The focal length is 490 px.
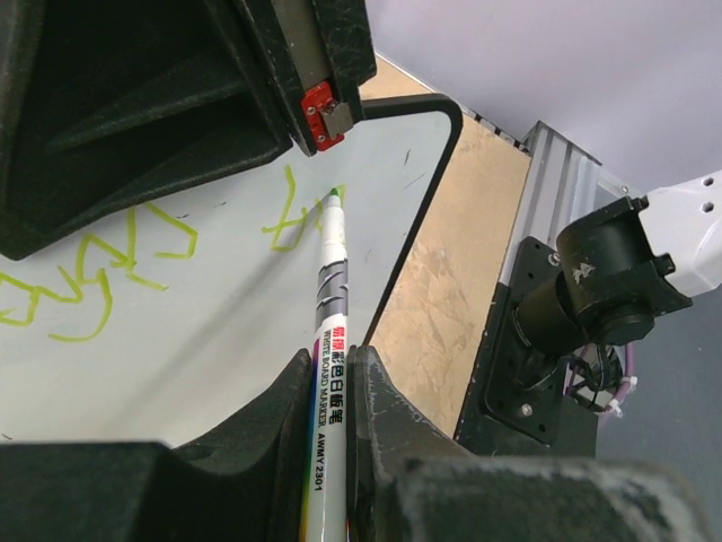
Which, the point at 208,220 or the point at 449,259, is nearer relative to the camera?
the point at 208,220

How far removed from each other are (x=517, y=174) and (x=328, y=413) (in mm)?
507

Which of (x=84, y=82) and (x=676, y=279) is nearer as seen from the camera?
(x=84, y=82)

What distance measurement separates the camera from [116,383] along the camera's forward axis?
0.20 metres

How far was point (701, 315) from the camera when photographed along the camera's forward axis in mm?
550

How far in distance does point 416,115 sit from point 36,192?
0.424ft

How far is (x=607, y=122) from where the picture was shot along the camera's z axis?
57.9 cm

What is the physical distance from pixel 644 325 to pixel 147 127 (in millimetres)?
329

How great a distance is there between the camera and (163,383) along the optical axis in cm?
21.6

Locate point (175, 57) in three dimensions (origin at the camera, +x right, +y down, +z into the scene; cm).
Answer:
(-4.2, -4.8, 10.9)

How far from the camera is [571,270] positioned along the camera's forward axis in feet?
1.15

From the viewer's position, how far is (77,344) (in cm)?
17.0

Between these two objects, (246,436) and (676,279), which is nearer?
(246,436)

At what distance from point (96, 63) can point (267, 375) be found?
0.19 metres

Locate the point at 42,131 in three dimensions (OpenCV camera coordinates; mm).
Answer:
(-70, -31, 106)

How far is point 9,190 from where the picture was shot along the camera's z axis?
0.365ft

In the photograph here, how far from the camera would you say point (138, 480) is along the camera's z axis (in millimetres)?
33
